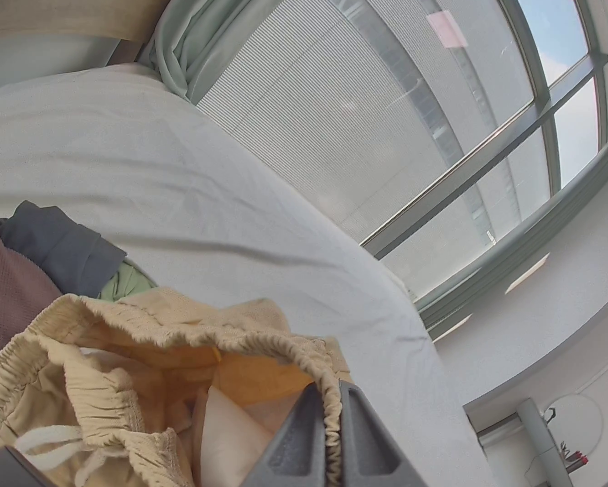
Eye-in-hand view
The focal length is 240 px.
Input: Tell me how far it is between point [306, 203] and point [488, 128]. Measure in mm. Tell me briefly.
Output: Roughly 1264 mm in a straight line.
Input: More than 3000 mm between the camera and point [488, 138]? Answer yes or no.
Output: no
Input: Which is at a greater distance from the camera, point [306, 203] or point [403, 178]? Answer in a sentence.
Output: The farther one is point [403, 178].
Input: Can you tell me which is farther away, point [473, 181] or point [409, 354]? Answer in a sentence.
Output: The more distant is point [473, 181].
Input: Depth-wise, point [488, 128] or point [534, 226]: which comes first? Answer in a sentence.
Output: Point [488, 128] is the nearer one.
Input: What's the distance between point [409, 354] and point [403, 178] (mm)? Tell me briefly.
Output: 991 mm
Input: How far is point [534, 226] from point [473, 181] (mm)? Answer in a sentence.
Output: I'd say 825 mm.
